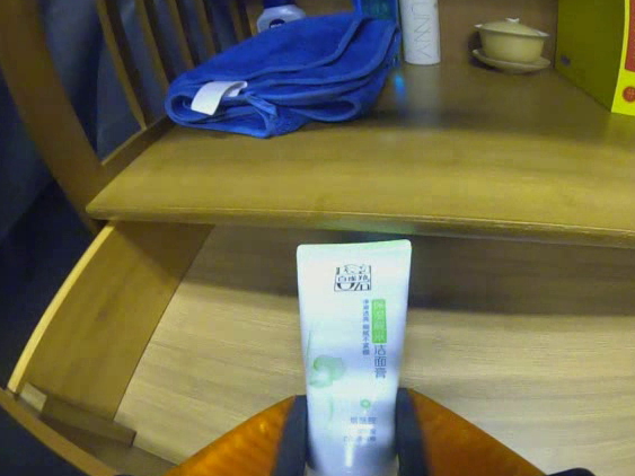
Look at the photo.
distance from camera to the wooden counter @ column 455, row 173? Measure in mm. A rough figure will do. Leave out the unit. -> 222
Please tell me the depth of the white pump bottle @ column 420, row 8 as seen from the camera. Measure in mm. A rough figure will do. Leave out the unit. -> 364
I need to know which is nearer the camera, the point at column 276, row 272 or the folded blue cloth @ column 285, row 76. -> folded blue cloth @ column 285, row 76
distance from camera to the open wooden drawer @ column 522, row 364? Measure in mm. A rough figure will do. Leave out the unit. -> 230
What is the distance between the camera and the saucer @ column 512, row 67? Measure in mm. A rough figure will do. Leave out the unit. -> 354
